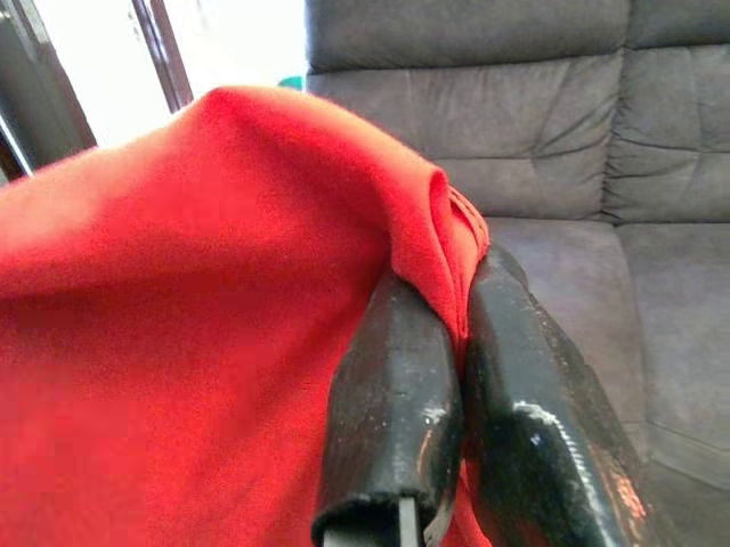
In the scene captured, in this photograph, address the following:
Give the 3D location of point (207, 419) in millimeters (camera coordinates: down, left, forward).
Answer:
(34, 35, 103)

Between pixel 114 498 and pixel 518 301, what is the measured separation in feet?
0.334

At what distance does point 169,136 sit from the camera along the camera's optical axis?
80 millimetres

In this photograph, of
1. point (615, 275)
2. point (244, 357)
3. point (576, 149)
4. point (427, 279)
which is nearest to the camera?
point (427, 279)

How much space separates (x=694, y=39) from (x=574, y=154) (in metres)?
0.254

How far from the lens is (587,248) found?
789 mm

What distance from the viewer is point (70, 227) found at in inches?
3.36

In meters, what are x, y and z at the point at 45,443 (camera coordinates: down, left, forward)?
(0.042, 0.076, 0.110)

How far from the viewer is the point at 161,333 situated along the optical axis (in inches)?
3.97

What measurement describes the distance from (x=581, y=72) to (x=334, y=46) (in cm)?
49.2

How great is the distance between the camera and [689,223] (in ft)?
2.723

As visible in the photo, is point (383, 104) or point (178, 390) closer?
point (178, 390)

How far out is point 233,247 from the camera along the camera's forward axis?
0.084 metres

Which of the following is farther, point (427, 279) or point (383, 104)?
point (383, 104)

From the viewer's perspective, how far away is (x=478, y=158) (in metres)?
0.922

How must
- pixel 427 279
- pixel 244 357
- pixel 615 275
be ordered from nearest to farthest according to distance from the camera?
pixel 427 279 → pixel 244 357 → pixel 615 275

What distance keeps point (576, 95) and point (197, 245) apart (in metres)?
0.946

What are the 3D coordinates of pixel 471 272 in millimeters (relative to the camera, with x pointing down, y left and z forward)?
(1, -17, 72)

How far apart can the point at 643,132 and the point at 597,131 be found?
77 mm

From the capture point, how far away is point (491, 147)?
912 millimetres

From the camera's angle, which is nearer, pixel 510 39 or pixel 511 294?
pixel 511 294

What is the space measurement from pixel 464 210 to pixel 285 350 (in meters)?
0.047

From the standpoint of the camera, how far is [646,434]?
53.0 centimetres
